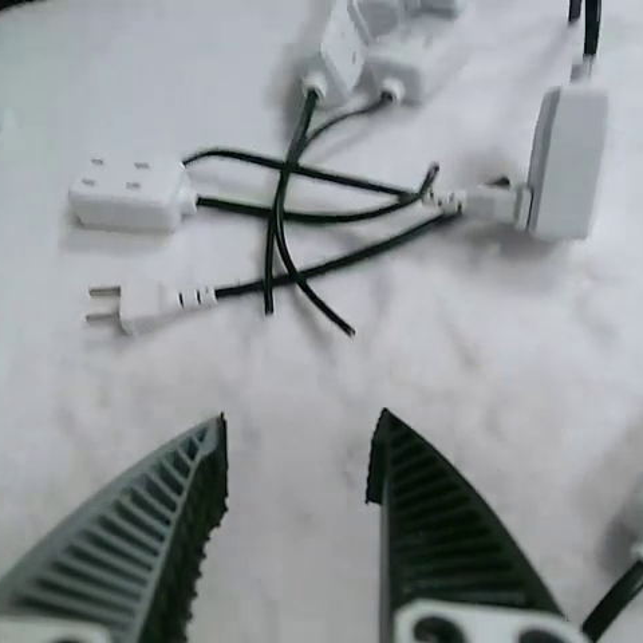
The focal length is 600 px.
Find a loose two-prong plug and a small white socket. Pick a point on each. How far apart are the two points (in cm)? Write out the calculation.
Loose two-prong plug: at (121, 308), depth ≈ 23.7 cm
Small white socket: at (129, 196), depth ≈ 25.9 cm
Offset in the image plane ≈ 4.9 cm
Depth offset = 25.9 - 23.7 = 2.2 cm
Straight-line distance = sqrt(offset in the image plane^2 + depth offset^2) = sqrt(4.9^2 + 2.2^2) = 5.4 cm
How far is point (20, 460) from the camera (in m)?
0.227
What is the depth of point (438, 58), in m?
0.265
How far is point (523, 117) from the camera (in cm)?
26.0
